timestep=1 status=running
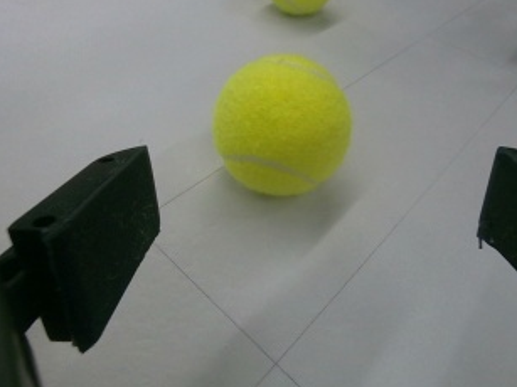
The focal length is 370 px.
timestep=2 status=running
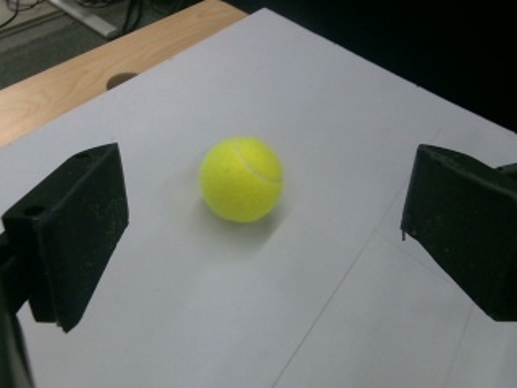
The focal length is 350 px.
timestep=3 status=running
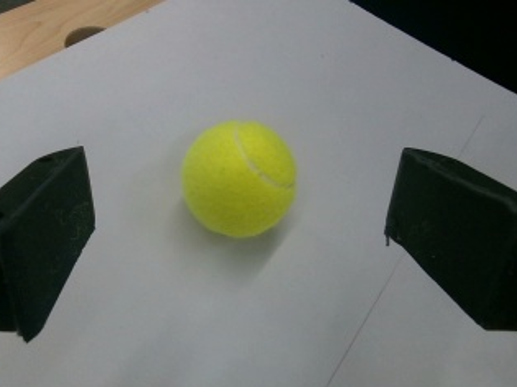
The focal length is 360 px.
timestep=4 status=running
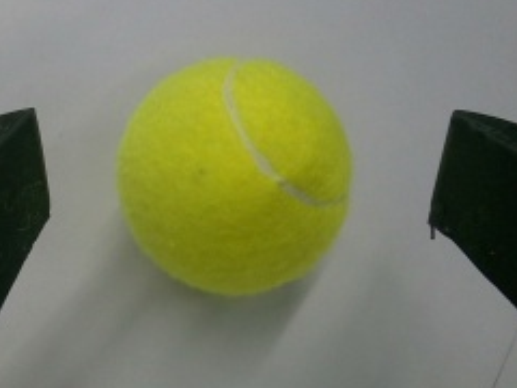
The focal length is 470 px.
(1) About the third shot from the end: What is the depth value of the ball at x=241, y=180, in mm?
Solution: 250
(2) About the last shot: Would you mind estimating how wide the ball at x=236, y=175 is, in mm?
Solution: 59
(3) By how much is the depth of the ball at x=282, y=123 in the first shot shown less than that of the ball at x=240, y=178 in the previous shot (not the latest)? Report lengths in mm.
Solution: 30
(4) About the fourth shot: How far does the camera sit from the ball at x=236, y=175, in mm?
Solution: 104
